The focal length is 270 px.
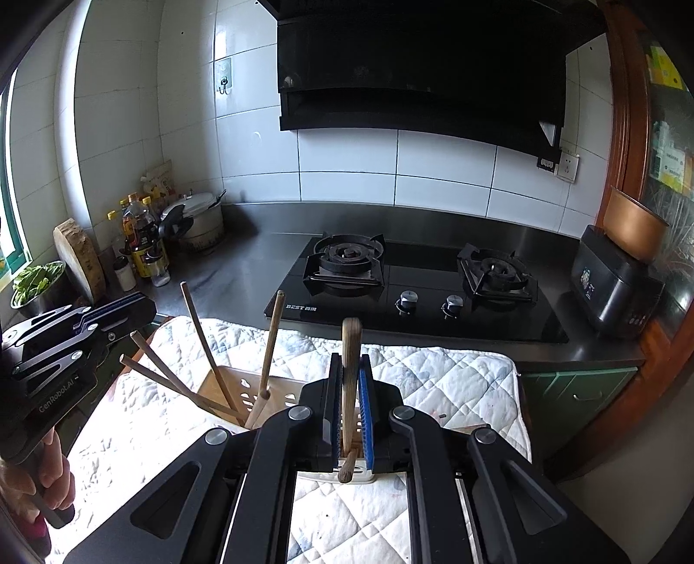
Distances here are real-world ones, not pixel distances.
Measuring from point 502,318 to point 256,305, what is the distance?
1.971ft

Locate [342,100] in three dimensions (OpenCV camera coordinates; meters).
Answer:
(-0.010, -0.574, 0.633)

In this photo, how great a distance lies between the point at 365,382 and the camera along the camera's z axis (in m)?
0.102

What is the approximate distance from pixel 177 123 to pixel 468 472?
1275 millimetres

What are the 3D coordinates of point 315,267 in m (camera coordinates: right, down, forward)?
(-0.079, -0.074, 0.706)

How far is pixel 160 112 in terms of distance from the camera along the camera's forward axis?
28.91 inches

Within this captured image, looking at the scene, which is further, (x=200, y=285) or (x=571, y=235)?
(x=571, y=235)

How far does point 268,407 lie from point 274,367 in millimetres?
183

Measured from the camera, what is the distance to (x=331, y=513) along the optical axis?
249 millimetres

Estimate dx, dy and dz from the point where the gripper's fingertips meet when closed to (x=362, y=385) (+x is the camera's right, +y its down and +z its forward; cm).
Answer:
(0.6, -0.1, -2.7)

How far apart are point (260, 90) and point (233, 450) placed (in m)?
1.011

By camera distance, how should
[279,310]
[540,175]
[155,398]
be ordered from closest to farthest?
[279,310] → [155,398] → [540,175]

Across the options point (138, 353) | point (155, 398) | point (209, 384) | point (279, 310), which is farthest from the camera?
point (138, 353)

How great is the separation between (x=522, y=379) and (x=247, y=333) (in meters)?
0.613

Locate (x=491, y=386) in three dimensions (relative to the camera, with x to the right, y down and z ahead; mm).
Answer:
(252, 157, 395)

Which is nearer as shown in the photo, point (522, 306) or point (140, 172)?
point (522, 306)

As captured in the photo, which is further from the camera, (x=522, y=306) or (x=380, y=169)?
(x=380, y=169)

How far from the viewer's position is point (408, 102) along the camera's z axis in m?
0.604

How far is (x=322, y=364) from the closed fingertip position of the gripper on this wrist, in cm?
33.4

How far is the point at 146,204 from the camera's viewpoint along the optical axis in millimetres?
682

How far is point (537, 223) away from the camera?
0.779 m

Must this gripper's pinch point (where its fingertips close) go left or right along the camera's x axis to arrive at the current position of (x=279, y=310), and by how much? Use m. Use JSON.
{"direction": "left", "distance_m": 0.060}

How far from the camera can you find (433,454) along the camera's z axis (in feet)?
0.199

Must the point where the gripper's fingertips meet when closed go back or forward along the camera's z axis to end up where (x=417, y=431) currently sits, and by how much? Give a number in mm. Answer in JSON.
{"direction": "back", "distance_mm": 58}

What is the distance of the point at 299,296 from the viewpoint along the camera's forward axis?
0.644 m

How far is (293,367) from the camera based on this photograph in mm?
443

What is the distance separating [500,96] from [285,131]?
2.303ft
